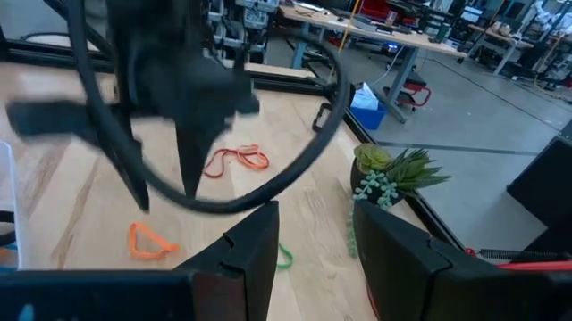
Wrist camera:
required lateral move for the plant at x=372, y=156 = Right.
